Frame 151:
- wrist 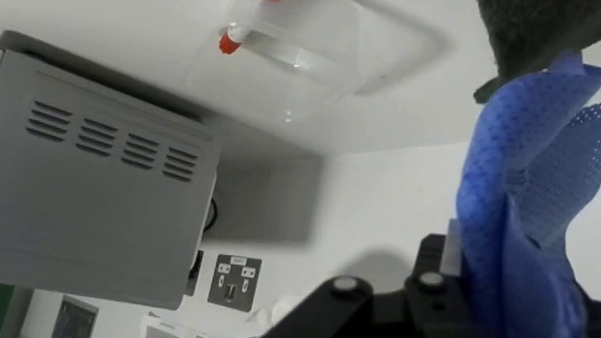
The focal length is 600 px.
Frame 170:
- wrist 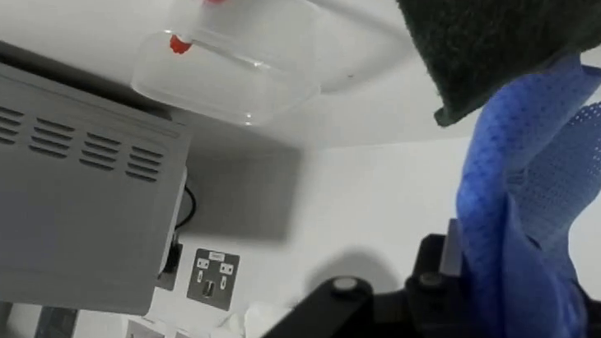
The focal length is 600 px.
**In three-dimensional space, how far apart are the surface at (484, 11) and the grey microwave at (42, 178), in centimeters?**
approx. 61cm

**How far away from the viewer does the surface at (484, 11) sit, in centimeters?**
approx. 20cm

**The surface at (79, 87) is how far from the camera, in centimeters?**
approx. 77cm

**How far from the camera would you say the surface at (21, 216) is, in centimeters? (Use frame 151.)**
approx. 69cm

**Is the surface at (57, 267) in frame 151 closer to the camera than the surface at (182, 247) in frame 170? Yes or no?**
yes

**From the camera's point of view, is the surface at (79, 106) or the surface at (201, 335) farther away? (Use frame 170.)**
the surface at (201, 335)

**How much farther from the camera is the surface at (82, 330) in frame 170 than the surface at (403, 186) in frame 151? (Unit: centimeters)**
78cm

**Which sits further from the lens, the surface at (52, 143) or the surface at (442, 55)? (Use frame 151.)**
the surface at (52, 143)

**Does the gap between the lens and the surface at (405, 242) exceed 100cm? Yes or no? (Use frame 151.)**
no

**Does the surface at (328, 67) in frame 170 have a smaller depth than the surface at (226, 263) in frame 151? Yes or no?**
yes

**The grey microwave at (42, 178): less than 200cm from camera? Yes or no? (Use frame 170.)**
yes

